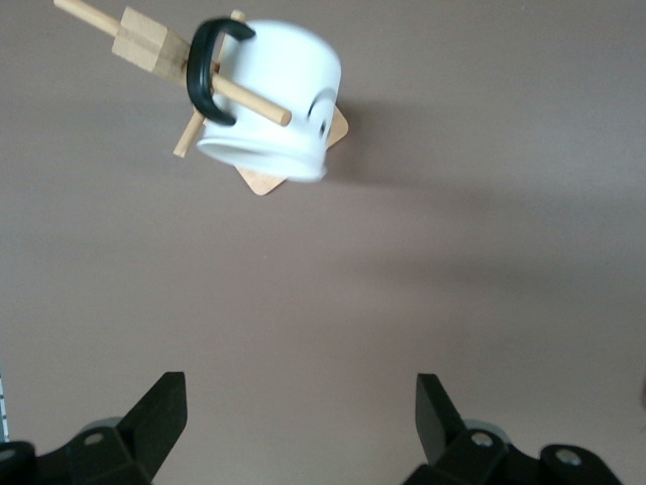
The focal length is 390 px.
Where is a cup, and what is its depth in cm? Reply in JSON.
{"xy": [277, 60], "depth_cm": 24.8}
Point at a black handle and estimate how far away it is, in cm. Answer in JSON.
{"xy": [198, 66], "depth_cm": 22.9}
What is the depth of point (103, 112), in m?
0.56
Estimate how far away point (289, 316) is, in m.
0.59
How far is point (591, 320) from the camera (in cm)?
56.2
